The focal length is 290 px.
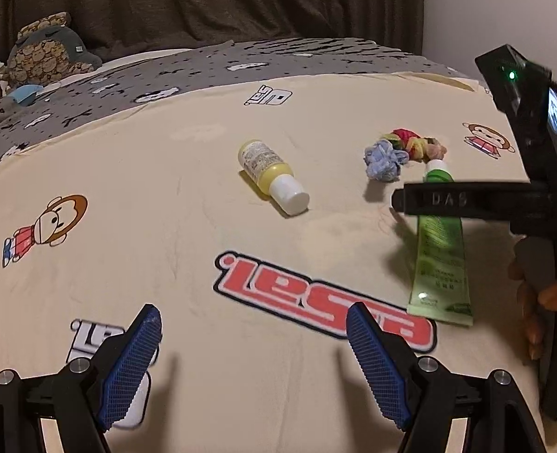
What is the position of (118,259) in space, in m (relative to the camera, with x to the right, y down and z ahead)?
(-0.121, 0.025, 0.192)

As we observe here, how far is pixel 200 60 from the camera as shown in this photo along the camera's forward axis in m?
0.705

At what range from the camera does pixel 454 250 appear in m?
0.180

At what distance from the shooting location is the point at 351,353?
13.9 centimetres

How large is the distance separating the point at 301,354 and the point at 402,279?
83 mm

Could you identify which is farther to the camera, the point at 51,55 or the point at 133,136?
the point at 51,55

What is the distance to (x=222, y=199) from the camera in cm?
23.8

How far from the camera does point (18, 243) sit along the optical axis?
0.210m

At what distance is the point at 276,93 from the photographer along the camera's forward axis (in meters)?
0.434

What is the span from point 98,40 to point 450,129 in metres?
1.644

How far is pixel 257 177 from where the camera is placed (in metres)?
0.233

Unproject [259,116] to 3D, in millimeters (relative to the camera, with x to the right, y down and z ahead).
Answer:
(-23, -147, 364)

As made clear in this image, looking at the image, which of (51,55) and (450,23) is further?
(450,23)

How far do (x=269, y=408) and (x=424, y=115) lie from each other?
1.428ft

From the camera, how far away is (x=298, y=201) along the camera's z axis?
0.702ft

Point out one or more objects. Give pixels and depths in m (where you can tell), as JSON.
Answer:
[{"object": "plush toy", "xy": [46, 49], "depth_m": 0.862}, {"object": "white cap", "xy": [289, 195], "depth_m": 0.211}, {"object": "coloured fuzzy ring", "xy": [418, 142]}, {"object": "knotted blue rag", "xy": [385, 161], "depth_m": 0.237}]

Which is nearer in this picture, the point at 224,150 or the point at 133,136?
the point at 224,150

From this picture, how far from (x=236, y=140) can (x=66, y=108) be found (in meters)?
0.594
